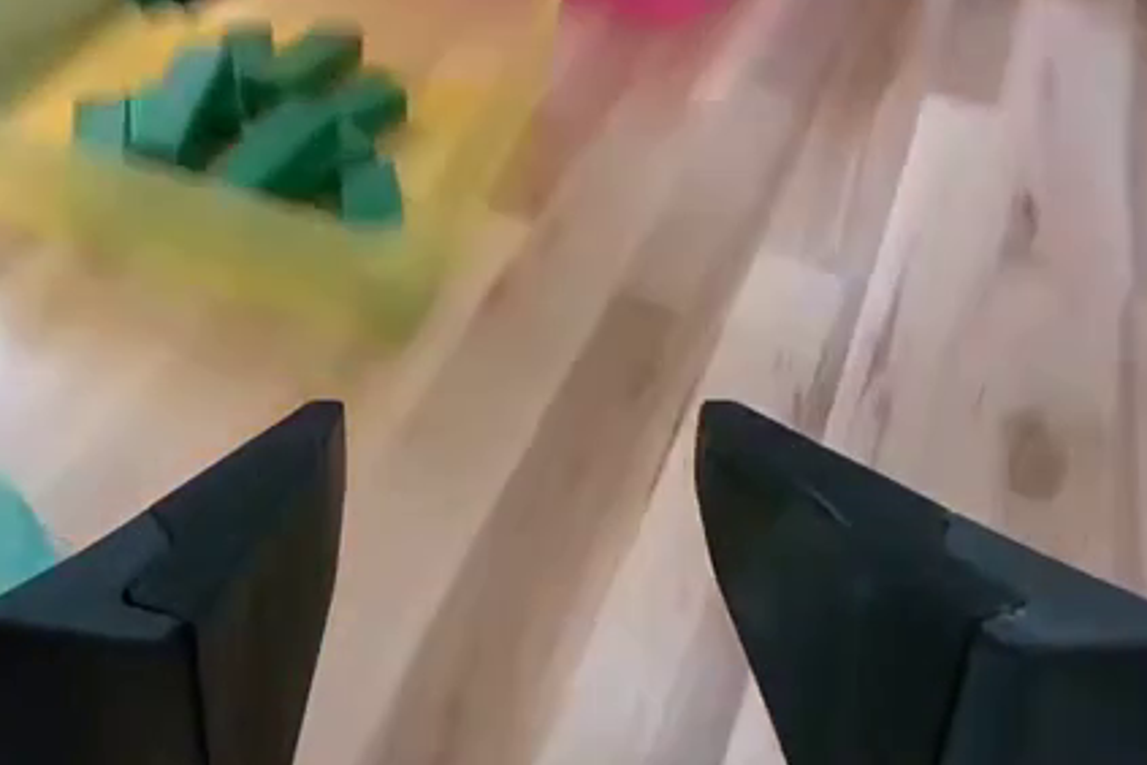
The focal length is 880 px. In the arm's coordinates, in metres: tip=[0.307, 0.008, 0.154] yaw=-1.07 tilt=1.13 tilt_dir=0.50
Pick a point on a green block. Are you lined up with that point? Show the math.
Green block: pixel (370, 180)
Going straight down, the gripper lands: below the picture
Gap right in the picture ~ -0.045 m
Gap up in the picture ~ 0.229 m
Picture right, in the arm's axes = (cos(yaw), sin(yaw)) = (cos(-1.07), sin(-1.07)) = (0.480, -0.877)
Picture up, in the arm's axes = (-sin(yaw), cos(yaw)) = (0.877, 0.480)
Move = gap right * picture right + gap up * picture up = -0.045 * (0.480, -0.877) + 0.229 * (0.877, 0.480) = (0.179, 0.149) m
Goal = tip + move = (0.307, 0.008) + (0.179, 0.149) = (0.486, 0.157) m
Distance to move = sqrt(0.179**2 + 0.149**2) = 0.233 m
Lined up (within 0.02 m)? 0.233 >= 0.02, so no
